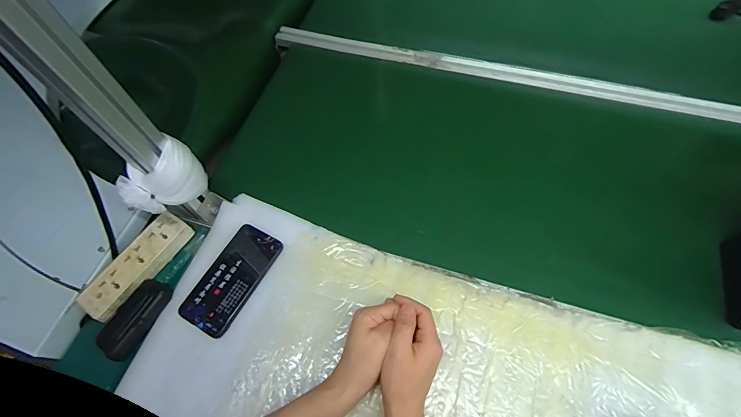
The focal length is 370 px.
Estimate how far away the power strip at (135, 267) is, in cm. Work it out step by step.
Opposite edges: (87, 314), (182, 220)
Physical span across the view: about 19.7 cm
Span in the image = sqrt((182 - 87)^2 + (314 - 220)^2) = 134 px
Depth = focal length * physical span / span in the image = 370 * 19.7 / 134 = 54.4 cm
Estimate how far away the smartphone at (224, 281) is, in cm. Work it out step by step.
Opposite edges: (263, 231), (197, 327)
Physical span across the view: about 16.8 cm
Span in the image = sqrt((263 - 197)^2 + (327 - 231)^2) = 116 px
Depth = focal length * physical span / span in the image = 370 * 16.8 / 116 = 53.6 cm
